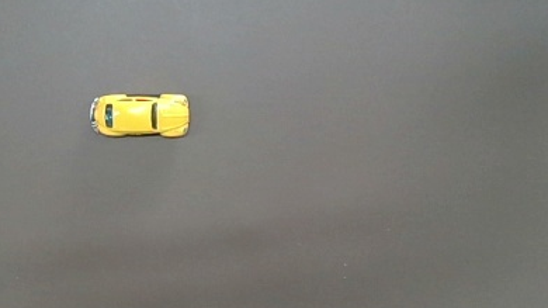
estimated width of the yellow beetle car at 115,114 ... 5cm
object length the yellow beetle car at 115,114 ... 11cm
